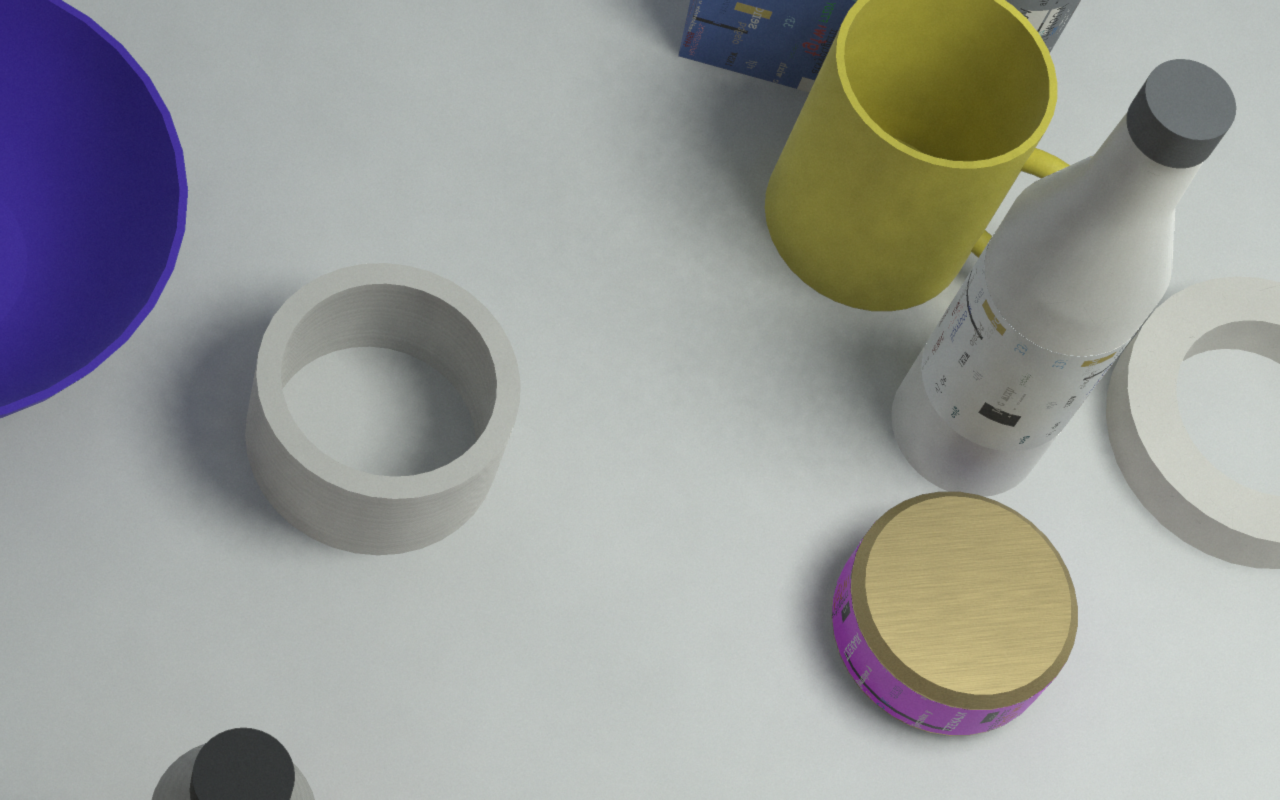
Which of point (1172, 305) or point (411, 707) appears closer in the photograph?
point (411, 707)

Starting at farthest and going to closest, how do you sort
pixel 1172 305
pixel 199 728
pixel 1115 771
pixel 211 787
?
1. pixel 1172 305
2. pixel 1115 771
3. pixel 199 728
4. pixel 211 787

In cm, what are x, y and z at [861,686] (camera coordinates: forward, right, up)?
(101.4, 8.0, -10.3)

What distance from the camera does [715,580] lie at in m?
1.029

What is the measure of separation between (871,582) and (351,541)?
7.29 inches

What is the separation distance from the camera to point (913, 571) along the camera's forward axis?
1.007m

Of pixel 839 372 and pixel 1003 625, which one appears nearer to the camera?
pixel 1003 625

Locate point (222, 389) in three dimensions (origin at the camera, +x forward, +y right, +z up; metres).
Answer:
(1.023, -0.152, 0.004)

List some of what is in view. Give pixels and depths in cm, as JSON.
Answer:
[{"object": "mug", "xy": [887, 193], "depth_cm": 102.5}, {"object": "can", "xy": [954, 613], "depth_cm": 100.3}]

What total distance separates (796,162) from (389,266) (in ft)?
0.542

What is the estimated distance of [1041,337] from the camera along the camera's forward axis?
96.1cm

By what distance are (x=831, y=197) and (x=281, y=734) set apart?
0.930ft

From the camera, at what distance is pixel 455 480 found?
97.2 cm

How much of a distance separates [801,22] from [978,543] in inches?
8.76

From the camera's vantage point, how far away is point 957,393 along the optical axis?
3.332 feet

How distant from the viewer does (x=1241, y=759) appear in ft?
3.410

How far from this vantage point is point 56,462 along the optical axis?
0.997 m

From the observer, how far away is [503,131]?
1.098 meters
